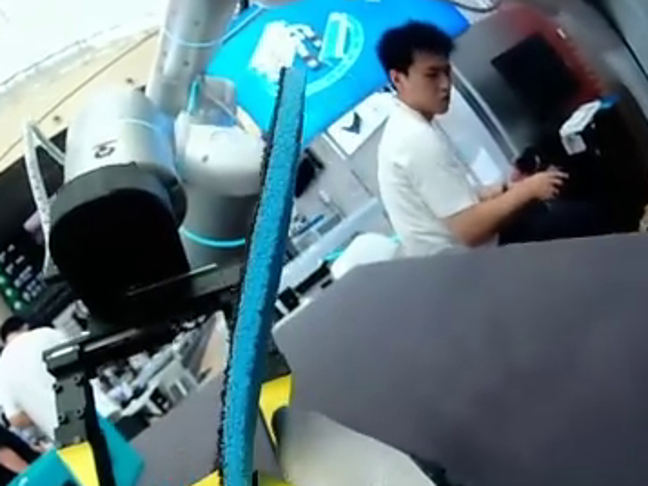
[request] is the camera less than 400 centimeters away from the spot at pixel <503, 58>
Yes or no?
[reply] yes
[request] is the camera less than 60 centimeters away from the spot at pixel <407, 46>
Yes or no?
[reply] no
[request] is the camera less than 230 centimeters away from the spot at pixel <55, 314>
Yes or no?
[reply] no
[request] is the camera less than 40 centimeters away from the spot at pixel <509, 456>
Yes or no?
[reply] yes
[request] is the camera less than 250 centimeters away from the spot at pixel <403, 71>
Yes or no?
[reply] yes
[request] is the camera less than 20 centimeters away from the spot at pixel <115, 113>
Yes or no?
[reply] no
